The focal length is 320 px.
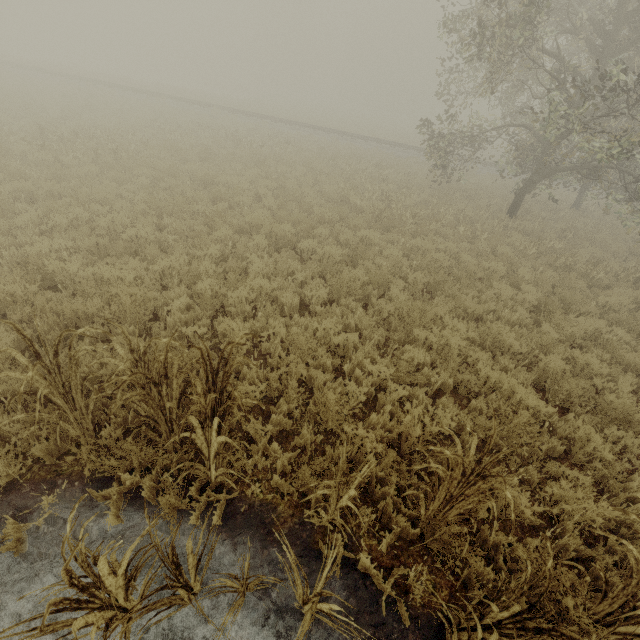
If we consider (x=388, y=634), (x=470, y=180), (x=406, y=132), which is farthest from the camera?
(x=406, y=132)

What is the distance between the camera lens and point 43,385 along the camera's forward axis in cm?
298

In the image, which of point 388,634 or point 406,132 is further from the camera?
point 406,132

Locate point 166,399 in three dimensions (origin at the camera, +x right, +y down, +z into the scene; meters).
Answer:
(-1.63, 0.84, 3.40)

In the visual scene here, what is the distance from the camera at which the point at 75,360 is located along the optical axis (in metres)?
3.32

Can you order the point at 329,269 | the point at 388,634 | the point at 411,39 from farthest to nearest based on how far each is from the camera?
the point at 411,39, the point at 329,269, the point at 388,634

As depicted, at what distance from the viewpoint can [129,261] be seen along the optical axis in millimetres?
6250

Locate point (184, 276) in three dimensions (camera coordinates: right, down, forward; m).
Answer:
(-2.83, -0.91, 6.69)

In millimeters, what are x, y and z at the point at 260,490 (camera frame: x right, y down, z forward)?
(-698, 2000, 3754)

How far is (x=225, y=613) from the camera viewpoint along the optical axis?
2992 millimetres

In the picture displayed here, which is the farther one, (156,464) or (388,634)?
(156,464)

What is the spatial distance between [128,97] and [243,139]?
612 inches

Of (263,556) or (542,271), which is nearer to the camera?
(263,556)

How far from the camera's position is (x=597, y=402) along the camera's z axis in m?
5.76

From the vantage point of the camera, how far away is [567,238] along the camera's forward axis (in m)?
13.4

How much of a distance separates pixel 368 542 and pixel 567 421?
389 centimetres

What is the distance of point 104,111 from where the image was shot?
1961 centimetres

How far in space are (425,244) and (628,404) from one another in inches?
241

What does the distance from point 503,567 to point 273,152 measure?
20031 millimetres

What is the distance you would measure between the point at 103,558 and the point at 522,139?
19611 millimetres

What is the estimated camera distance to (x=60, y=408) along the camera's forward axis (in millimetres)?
3285
